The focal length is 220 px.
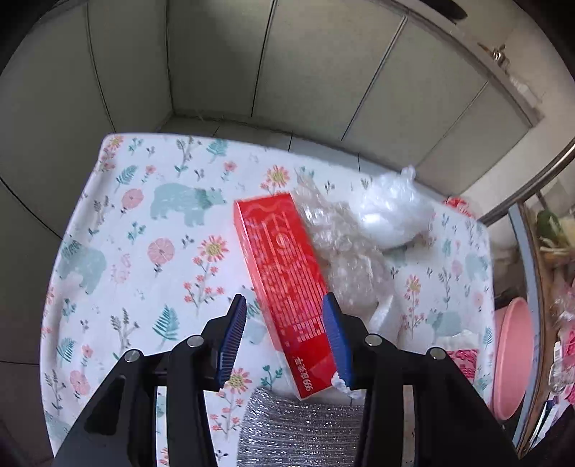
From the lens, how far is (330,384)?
0.380ft

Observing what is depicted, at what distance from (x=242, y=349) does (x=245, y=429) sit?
0.061 m

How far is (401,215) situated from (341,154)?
881 millimetres

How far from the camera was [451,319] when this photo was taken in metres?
0.181

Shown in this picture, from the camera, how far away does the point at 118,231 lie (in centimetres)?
14.5

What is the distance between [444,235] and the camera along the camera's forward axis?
21.7 centimetres

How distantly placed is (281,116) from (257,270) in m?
0.862

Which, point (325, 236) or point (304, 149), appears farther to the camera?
point (304, 149)

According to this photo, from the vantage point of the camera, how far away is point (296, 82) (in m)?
0.650

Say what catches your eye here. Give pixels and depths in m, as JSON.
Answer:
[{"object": "red box", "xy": [284, 283], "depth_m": 0.132}]

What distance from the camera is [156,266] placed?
5.65 inches

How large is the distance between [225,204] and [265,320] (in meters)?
0.095

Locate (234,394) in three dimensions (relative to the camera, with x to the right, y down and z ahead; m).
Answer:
(-0.034, 0.101, 0.122)

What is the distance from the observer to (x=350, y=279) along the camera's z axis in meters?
0.136

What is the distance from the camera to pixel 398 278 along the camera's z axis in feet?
0.605

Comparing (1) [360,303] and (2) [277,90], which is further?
(2) [277,90]

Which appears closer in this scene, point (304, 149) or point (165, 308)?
point (165, 308)

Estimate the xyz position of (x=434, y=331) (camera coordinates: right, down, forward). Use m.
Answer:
(0.149, 0.087, 0.173)
